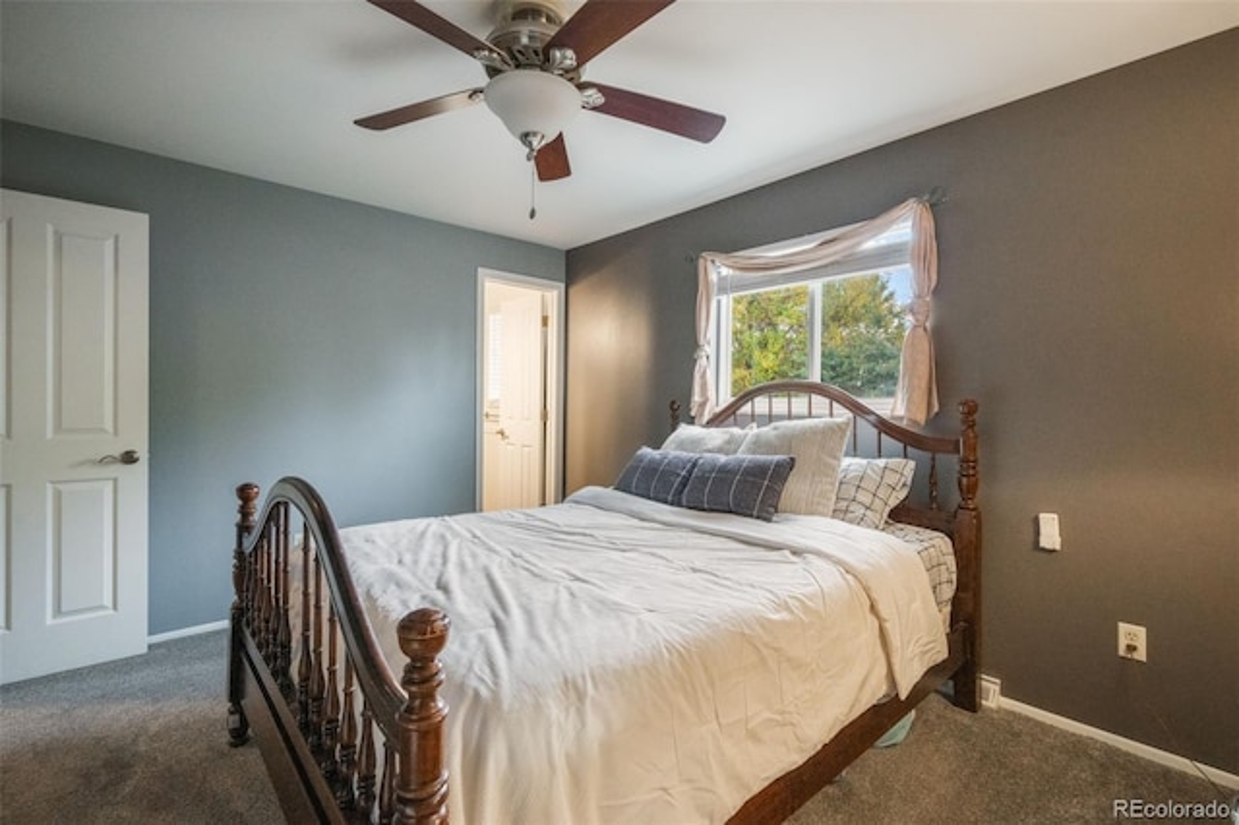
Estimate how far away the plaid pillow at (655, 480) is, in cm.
274.6
